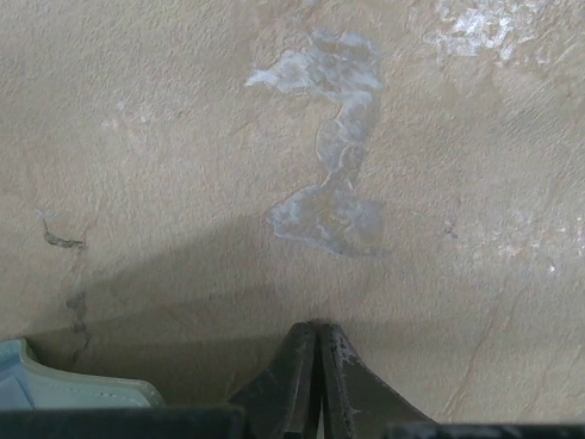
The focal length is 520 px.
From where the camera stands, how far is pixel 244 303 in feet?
0.493

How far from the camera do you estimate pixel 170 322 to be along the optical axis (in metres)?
0.155

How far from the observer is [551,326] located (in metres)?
0.140

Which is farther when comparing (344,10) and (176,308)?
(176,308)

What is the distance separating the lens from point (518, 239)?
135 millimetres

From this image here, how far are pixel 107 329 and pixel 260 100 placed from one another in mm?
83

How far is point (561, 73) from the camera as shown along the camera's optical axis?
0.122 meters

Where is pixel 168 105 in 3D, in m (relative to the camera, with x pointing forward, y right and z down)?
(0.138, -0.032, -0.029)

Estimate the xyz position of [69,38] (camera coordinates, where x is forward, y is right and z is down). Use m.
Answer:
(0.136, -0.056, -0.045)

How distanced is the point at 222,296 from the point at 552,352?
0.097 meters

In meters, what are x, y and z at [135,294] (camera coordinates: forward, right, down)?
(0.154, -0.046, 0.022)

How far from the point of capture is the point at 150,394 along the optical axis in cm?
15.6

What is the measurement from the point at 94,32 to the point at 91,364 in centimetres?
9.7

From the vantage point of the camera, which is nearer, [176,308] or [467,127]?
[467,127]

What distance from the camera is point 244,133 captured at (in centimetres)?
13.7

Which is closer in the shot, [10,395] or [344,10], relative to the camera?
[344,10]

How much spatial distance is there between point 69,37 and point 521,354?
14.9 cm

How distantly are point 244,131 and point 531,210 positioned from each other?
0.256 ft

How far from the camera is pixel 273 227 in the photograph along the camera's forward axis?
0.469 ft

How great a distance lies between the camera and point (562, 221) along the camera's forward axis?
13.2 centimetres

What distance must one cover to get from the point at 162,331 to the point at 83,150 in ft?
0.183
